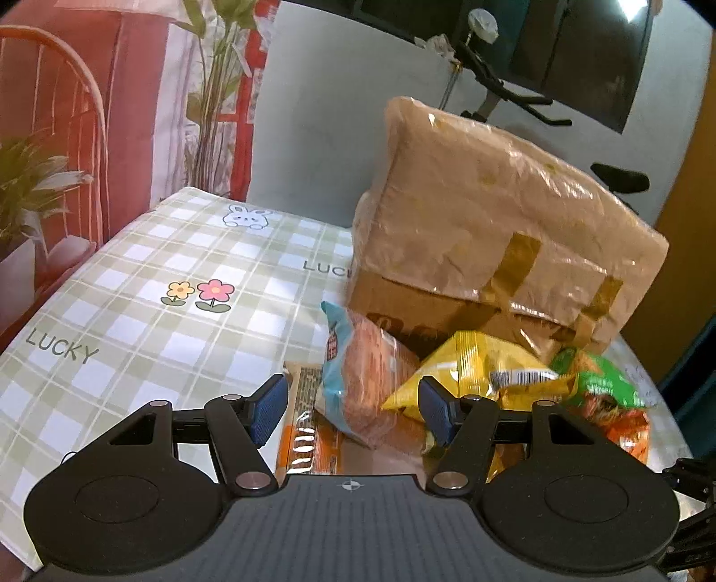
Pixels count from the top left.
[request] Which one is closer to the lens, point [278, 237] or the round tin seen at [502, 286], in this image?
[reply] No round tin in view, so I can't say.
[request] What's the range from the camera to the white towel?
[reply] I can't spot any white towel.
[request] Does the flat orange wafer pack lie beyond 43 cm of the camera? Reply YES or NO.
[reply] NO.
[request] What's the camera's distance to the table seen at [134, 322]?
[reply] 27.5 cm.
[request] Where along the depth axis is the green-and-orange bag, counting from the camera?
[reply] 20.8 cm.
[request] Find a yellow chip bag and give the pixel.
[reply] [483, 374]
